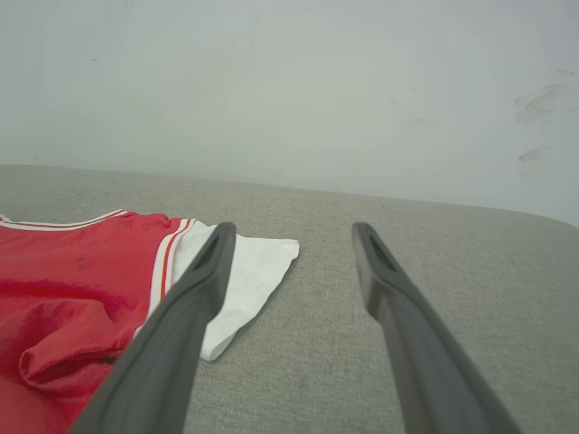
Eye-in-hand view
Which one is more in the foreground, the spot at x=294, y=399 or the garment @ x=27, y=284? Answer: the spot at x=294, y=399
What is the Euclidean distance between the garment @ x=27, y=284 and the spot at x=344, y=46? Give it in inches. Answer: 21.1in
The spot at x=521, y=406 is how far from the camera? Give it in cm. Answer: 17.6cm
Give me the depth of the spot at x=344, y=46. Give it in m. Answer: 0.499m
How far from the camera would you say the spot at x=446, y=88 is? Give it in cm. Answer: 50.3cm
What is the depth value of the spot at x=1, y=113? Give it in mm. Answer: 699mm
